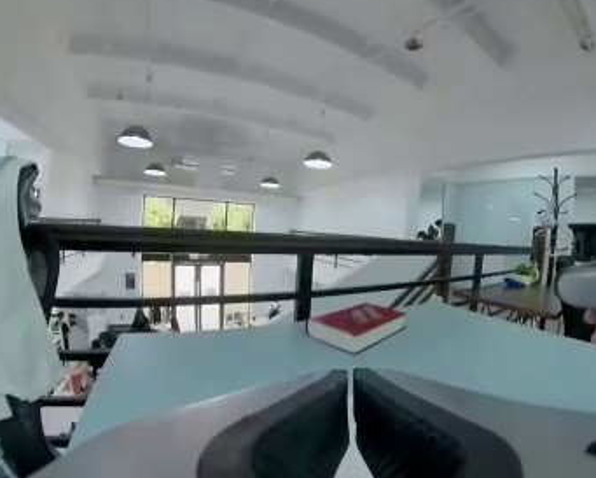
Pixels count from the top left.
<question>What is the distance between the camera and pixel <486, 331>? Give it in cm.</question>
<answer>68.7 cm</answer>
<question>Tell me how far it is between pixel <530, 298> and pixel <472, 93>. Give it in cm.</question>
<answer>372.9 cm</answer>
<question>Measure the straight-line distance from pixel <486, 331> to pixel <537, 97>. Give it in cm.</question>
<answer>384.2 cm</answer>
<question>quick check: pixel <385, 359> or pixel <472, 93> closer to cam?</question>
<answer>pixel <385, 359></answer>
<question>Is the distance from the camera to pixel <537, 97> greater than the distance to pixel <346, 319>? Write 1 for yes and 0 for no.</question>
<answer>1</answer>
